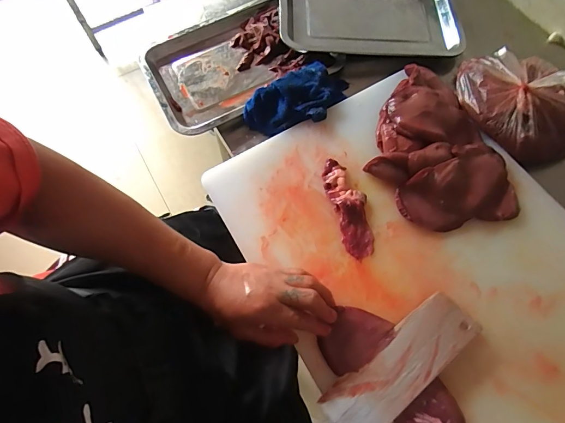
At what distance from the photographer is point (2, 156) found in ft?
0.889

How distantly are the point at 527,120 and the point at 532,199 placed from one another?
112 millimetres

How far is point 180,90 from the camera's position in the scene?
0.592 meters

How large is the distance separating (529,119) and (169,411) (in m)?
0.576

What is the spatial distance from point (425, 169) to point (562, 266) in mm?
205

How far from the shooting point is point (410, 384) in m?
0.397

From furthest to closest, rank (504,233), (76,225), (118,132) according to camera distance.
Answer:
(118,132) > (504,233) > (76,225)

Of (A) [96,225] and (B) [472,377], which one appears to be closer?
(A) [96,225]

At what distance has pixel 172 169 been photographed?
57.04 inches

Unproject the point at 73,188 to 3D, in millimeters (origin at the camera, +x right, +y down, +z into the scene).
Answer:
(-206, -22, 357)

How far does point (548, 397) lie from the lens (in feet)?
1.312

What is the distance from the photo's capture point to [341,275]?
1.508 feet

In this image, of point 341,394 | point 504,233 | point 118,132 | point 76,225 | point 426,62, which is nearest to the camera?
point 76,225

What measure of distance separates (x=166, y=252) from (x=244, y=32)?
42.8 centimetres

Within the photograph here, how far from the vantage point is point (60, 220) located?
354mm

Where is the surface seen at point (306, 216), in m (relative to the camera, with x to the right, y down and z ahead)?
(0.033, 0.006, 0.495)

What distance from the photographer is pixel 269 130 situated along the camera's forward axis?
54.6 cm

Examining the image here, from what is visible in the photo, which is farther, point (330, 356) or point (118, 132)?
point (118, 132)

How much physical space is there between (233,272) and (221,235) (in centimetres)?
20.3

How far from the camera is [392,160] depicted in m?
0.490

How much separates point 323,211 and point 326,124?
5.54 inches

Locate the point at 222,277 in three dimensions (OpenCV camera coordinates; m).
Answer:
(-0.070, 0.076, 0.420)
